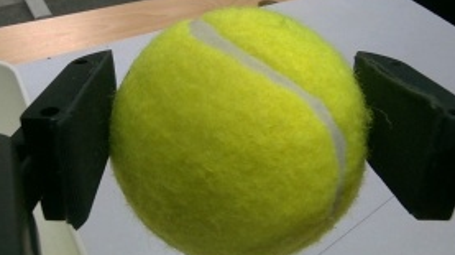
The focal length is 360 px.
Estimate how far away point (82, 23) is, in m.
0.463
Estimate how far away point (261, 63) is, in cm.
8.2
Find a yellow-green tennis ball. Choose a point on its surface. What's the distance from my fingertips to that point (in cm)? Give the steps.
Where the fingertips would meet: at (226, 91), depth: about 10.8 cm
Yellow-green tennis ball: at (240, 117), depth: about 7.7 cm
Ahead = object depth - fingertip depth = 7.7 - 10.8 = -3.1 cm
Right of the fingertips: about 0.2 cm
Down from the fingertips: about 0.7 cm
Distance = sqrt(ahead^2 + right^2 + down^2) = sqrt((-3.1)^2 + 0.2^2 + 0.7^2) = 3.2 cm
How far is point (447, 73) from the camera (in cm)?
49.0
